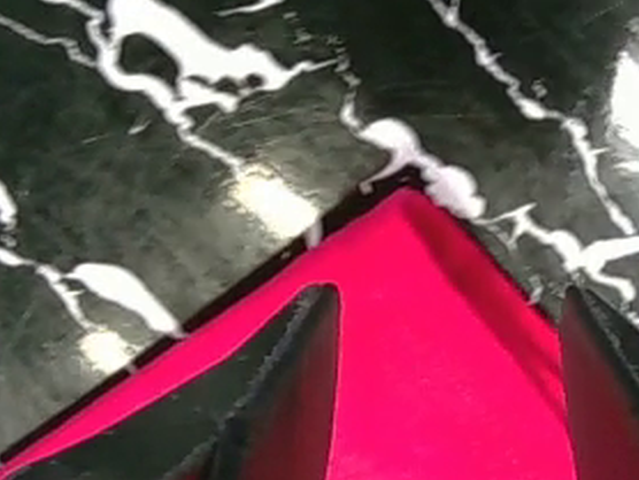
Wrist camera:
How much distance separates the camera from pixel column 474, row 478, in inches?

about 8.2 inches

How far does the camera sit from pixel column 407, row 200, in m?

about 0.179 meters

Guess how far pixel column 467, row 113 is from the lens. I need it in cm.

about 16.9 centimeters

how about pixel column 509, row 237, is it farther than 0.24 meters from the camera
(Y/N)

N

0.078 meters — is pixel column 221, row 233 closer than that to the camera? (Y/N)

N

